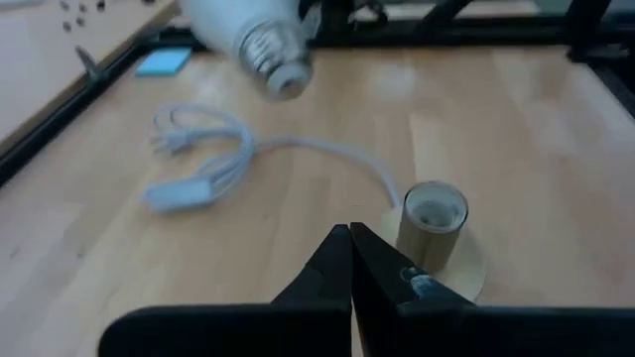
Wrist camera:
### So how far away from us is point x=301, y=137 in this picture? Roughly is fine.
about 0.39 m

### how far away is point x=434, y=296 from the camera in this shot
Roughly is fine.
about 0.06 m

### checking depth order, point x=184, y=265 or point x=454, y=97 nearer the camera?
point x=184, y=265

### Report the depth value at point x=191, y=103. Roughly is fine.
about 0.46 m

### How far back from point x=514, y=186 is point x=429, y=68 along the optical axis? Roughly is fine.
about 0.16 m

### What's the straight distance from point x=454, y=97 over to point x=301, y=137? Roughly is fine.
about 0.21 m

